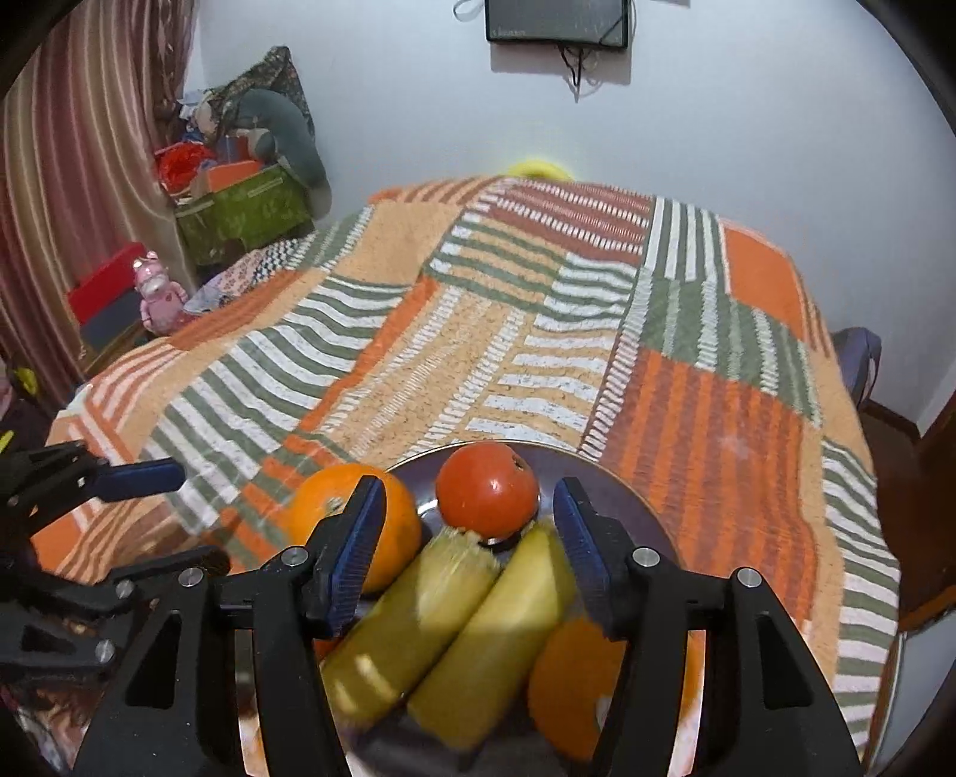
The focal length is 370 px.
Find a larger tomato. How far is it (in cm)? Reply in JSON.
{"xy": [486, 489], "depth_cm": 16.0}
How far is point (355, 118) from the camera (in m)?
1.031
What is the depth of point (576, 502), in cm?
10.0
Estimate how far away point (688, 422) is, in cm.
22.8
